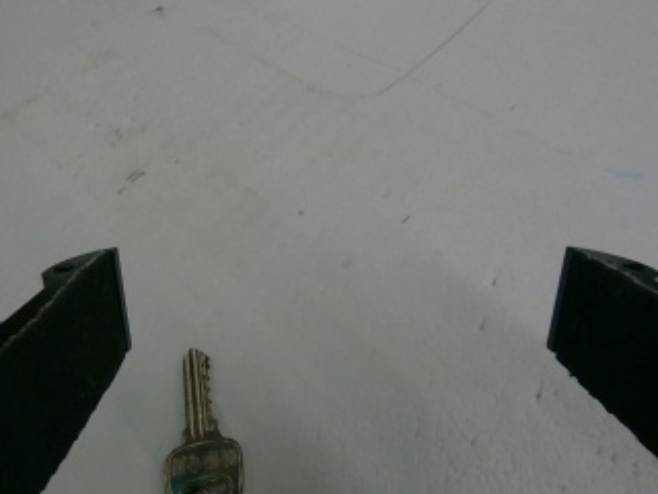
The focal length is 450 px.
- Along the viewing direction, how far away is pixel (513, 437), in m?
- 0.147 metres.
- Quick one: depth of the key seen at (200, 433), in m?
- 0.144 metres.
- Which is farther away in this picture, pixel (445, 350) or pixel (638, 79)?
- Pixel (638, 79).
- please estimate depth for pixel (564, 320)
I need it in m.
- 0.096 metres.
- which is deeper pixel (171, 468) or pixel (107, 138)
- Pixel (107, 138).
